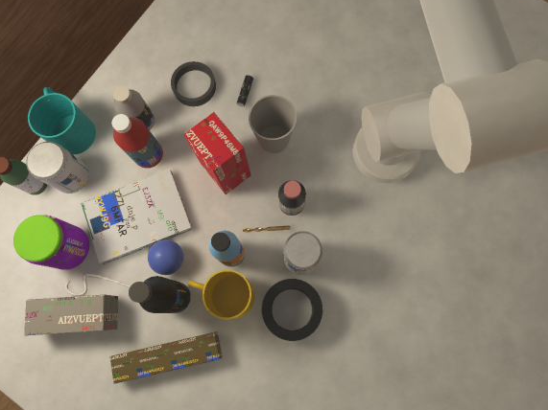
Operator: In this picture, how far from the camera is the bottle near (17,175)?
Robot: Around 88.4 centimeters.
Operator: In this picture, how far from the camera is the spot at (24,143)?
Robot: Around 124.2 centimeters.
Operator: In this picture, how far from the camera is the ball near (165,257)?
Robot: Around 87.3 centimeters.
